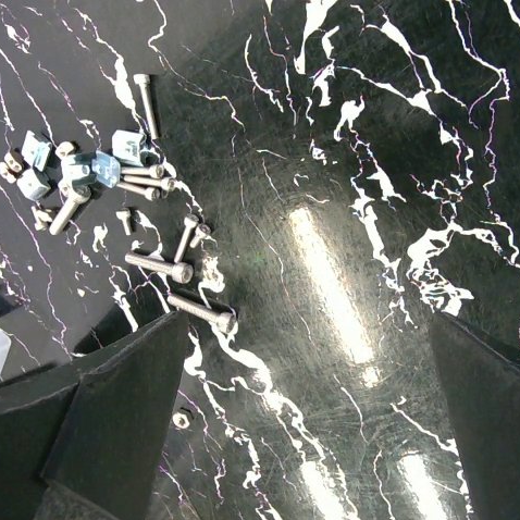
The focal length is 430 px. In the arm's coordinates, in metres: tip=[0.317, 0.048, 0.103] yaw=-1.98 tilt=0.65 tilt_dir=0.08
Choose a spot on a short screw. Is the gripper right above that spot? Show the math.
Short screw: pixel (141, 81)
Spot straight below the gripper: (366, 251)
Gap right in the image ≈ -0.127 m
Gap up in the image ≈ 0.091 m
Image right, in the arm's axes = (cos(yaw), sin(yaw)) = (cos(-1.98), sin(-1.98)) = (-0.398, -0.917)
Image up, in the arm's axes = (-sin(yaw), cos(yaw)) = (0.917, -0.398)
Move = gap right × image right + gap up × image up = -0.127 × (-0.398, -0.917) + 0.091 × (0.917, -0.398) = (0.134, 0.080) m
Goal = tip + move = (0.317, 0.048) + (0.134, 0.080) = (0.451, 0.128) m
Distance to move = √(0.134² + 0.080²) = 0.156 m
Lined up (within 0.02 m)? 0.156 ≥ 0.02, so no
